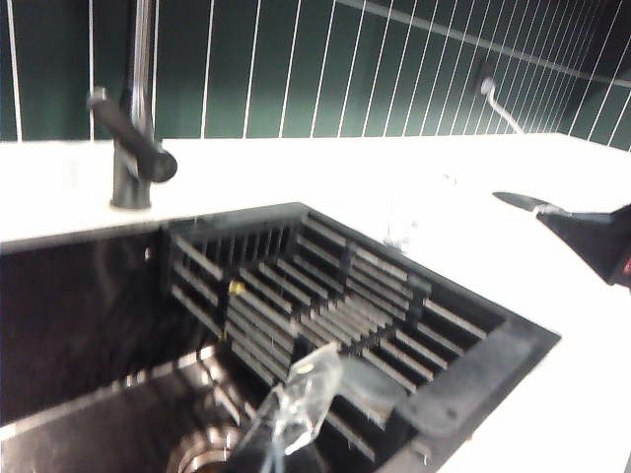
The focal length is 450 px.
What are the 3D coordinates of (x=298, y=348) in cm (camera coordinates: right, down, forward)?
(-2.1, 9.2, 37.2)

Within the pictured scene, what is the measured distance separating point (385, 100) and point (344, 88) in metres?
0.14

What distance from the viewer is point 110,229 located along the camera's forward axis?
468 mm

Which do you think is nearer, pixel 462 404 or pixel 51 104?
pixel 462 404

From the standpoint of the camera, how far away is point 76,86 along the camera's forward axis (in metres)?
0.51

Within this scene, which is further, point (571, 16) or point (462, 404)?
point (571, 16)

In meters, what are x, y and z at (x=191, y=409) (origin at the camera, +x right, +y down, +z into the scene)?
(-0.157, 0.204, 0.535)

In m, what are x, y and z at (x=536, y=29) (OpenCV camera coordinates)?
(0.618, -0.607, 1.306)

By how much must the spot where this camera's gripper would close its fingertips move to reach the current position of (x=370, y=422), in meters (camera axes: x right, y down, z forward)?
(0.044, 0.103, 0.248)

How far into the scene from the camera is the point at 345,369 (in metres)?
0.42

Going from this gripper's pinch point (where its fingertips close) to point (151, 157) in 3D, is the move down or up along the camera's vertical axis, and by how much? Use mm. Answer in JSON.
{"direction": "up", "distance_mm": 119}

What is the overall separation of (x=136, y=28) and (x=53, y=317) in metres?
0.30

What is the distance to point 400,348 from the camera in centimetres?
50.5

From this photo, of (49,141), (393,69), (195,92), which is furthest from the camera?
(393,69)

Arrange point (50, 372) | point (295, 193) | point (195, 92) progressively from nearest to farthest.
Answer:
point (50, 372) < point (195, 92) < point (295, 193)

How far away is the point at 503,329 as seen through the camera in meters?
0.43

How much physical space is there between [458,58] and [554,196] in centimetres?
39.4

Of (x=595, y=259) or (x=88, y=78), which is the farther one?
(x=88, y=78)

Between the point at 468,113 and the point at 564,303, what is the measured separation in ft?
2.66

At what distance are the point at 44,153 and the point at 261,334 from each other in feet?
1.10

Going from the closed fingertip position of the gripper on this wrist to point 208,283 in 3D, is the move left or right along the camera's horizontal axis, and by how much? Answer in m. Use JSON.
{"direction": "left", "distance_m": 0.116}

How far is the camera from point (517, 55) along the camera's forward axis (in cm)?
128.4

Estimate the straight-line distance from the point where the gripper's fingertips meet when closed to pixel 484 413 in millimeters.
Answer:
275

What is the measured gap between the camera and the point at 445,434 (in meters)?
0.29

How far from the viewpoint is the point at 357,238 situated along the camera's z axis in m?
0.59

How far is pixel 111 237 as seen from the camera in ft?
1.51

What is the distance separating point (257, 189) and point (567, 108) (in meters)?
1.61
